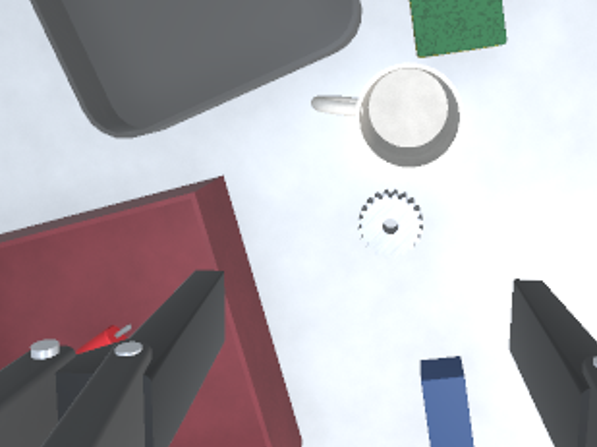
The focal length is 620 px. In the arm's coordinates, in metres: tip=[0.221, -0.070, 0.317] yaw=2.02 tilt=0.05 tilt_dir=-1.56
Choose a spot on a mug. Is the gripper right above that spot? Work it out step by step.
Mug: at (404, 117)
Going straight down, the gripper lands at: (389, 165)
Gap right in the picture ≈ 0.009 m
Gap up in the picture ≈ 0.024 m
Picture right, in the arm's axes = (cos(yaw), sin(yaw)) = (cos(2.02), sin(2.02)) = (-0.434, 0.901)
Picture up, in the arm's axes = (-sin(yaw), cos(yaw)) = (-0.901, -0.434)
Move = gap right × picture right + gap up × picture up = 0.009 × (-0.434, 0.901) + 0.024 × (-0.901, -0.434) = (-0.026, -0.002) m
New position = tip + move = (0.221, -0.070) + (-0.026, -0.002) = (0.195, -0.072) m
Distance to move = √((-0.026)² + (-0.002)²) = 0.026 m
Lined up (within 0.02 m)? 0.026 ≥ 0.02, so no
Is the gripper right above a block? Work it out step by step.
Block: at (447, 407)
Going straight down, the gripper lands at: (389, 165)
Gap right in the picture ≈ 0.052 m
Gap up in the picture ≈ -0.212 m
Picture right, in the arm's axes = (cos(yaw), sin(yaw)) = (cos(2.02), sin(2.02)) = (-0.434, 0.901)
Picture up, in the arm's axes = (-sin(yaw), cos(yaw)) = (-0.901, -0.434)
Move = gap right × picture right + gap up × picture up = 0.052 × (-0.434, 0.901) + (-0.212) × (-0.901, -0.434) = (0.168, 0.139) m
New position = tip + move = (0.221, -0.070) + (0.168, 0.139) = (0.389, 0.069) m
Distance to move = √(0.168² + 0.139²) = 0.218 m
Lined up (within 0.02 m)? 0.218 ≥ 0.02, so no
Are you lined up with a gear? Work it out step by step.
Gear: at (395, 235)
Going straight down, the gripper lands at: (389, 165)
Gap right in the picture ≈ 0.004 m
Gap up in the picture ≈ -0.072 m
Picture right, in the arm's axes = (cos(yaw), sin(yaw)) = (cos(2.02), sin(2.02)) = (-0.434, 0.901)
Picture up, in the arm's axes = (-sin(yaw), cos(yaw)) = (-0.901, -0.434)
Move = gap right × picture right + gap up × picture up = 0.004 × (-0.434, 0.901) + (-0.072) × (-0.901, -0.434) = (0.063, 0.035) m
New position = tip + move = (0.221, -0.070) + (0.063, 0.035) = (0.284, -0.035) m
Distance to move = √(0.063² + 0.035²) = 0.072 m
Lined up (within 0.02 m)? 0.072 ≥ 0.02, so no
